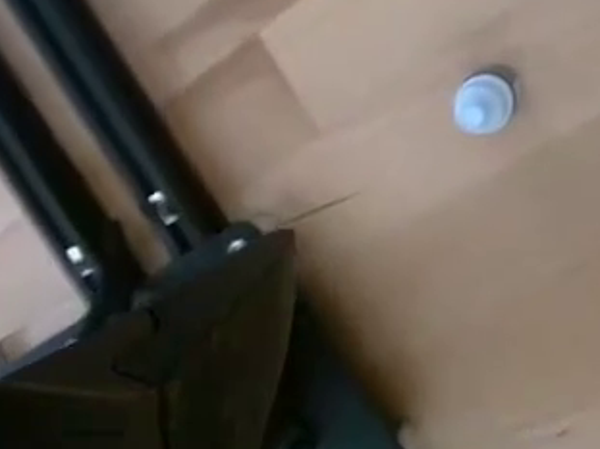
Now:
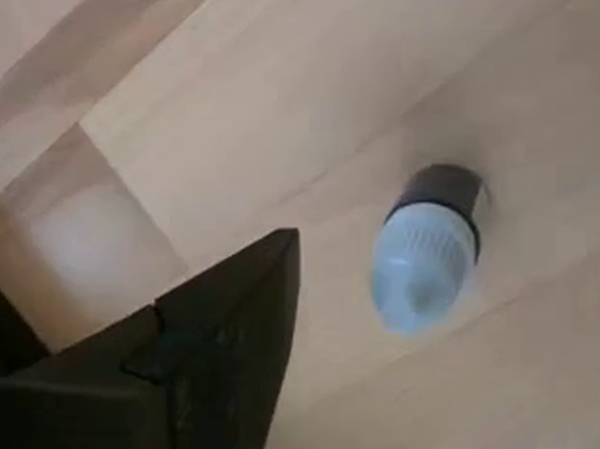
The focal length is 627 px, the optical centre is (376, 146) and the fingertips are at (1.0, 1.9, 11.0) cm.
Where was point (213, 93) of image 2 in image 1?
[350, 16]
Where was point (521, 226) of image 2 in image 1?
[543, 104]
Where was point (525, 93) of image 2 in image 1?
[549, 21]
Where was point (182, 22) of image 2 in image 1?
out of view
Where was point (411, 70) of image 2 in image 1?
[480, 5]
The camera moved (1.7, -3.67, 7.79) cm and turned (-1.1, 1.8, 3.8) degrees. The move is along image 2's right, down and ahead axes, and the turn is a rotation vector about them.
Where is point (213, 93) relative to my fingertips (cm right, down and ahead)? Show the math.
Same point in image 1: (350, 16)
Lens distortion: small
Without the rotation = (350, 16) rotated by (1.1, -1.8, -3.8) degrees = (321, 6)
Shift in x = 321 - 213 = 108 px
Pixels from centre = 321 - 376 = -55 px
Depth = (focal length * move right - pixels from centre * move ahead) / shift = (627 * 1.7 - (-55) * 7.79) / 108 = (1065.9 - (-428.45)) / 108 = 1494.35 / 108 = 13.8 cm
Right of the camera = (x - centre x) * depth / focal length = (213 - 376) * 13.8 / 627 = -3.6 cm
Down from the camera = (y - centre y) * depth / focal length = (93 - 146) * 13.8 / 627 = -1.2 cm
From the fingertips = (right, down, depth) - fingertips = (-3.6, -1.2, 13.8) - (1.0, 1.9, 11.0) = (-4.6, -3.1, 2.8) cm
Between the fingers? no
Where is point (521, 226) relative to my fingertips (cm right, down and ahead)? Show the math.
Same point in image 1: (543, 104)
Lens distortion: small
Without the rotation = (543, 104) rotated by (1.1, -1.8, -3.8) degrees = (519, 82)
Shift in y = 82 - 226 = -144 px
Pixels from centre = 82 - 146 = -64 px
Depth = (focal length * move down - pixels from centre * move ahead) / shift = (627 * (-3.67) - (-64) * 7.79) / (-144) = (-2301.09 - (-498.56)) / (-144) = -1802.53 / (-144) = 12.5 cm
Right of the camera = (x - centre x) * depth / focal length = (521 - 376) * 12.5 / 627 = 2.9 cm
Down from the camera = (y - centre y) * depth / focal length = (226 - 146) * 12.5 / 627 = 1.6 cm
From the fingertips = (right, down, depth) - fingertips = (2.9, 1.6, 12.5) - (1.0, 1.9, 11.0) = (1.9, -0.3, 1.5) cm
Between the fingers? no
